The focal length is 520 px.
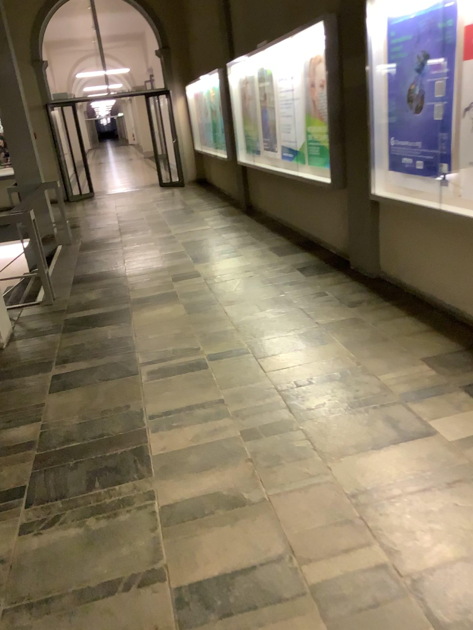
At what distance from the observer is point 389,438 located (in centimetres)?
247

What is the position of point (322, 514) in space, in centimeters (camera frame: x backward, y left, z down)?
(-206, -35, 82)

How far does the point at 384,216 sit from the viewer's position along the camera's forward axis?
14.5 feet

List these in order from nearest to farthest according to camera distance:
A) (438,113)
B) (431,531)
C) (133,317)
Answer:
(431,531) → (438,113) → (133,317)

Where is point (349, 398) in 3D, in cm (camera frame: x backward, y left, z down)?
(-285, -62, 50)

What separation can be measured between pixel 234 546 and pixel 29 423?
1592 mm

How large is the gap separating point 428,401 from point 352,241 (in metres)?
2.36

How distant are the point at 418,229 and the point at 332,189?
4.15 feet

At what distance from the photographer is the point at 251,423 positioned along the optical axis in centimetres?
274

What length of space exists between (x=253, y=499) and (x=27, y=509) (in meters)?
1.01

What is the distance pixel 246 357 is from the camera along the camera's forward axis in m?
3.49

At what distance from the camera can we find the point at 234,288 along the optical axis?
4848 mm

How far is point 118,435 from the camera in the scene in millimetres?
2768

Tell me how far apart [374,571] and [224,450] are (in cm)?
94

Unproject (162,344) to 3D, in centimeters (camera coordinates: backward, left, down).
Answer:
(-384, 54, 27)

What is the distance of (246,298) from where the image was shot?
15.0 ft

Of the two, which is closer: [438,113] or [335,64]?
[438,113]

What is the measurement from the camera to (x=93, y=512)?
7.35 ft

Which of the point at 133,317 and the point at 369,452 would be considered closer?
the point at 369,452

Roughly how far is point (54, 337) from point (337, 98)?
316cm

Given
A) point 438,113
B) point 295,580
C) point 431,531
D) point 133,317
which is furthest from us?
point 133,317

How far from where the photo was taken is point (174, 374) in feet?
11.1
